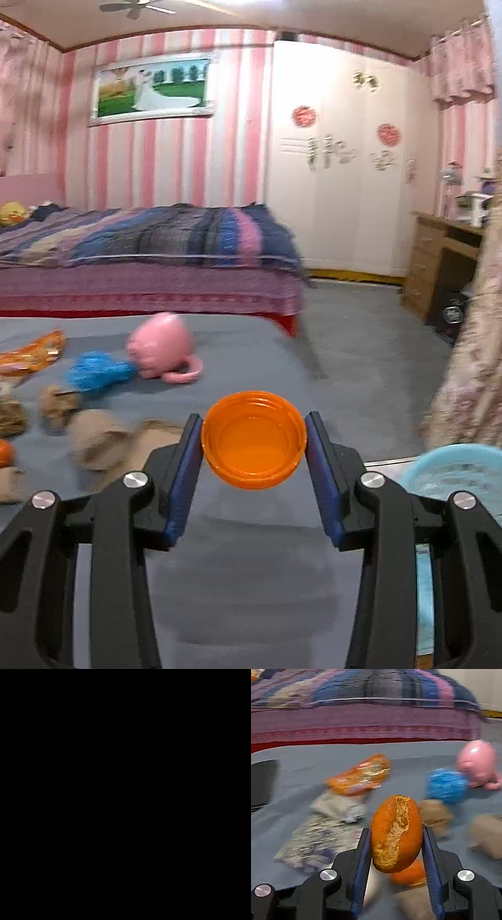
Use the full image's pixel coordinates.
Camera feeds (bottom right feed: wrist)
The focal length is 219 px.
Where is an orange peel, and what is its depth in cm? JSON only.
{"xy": [396, 836], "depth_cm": 10.5}
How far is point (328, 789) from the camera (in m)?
0.372
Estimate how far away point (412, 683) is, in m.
1.210
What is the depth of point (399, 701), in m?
1.173
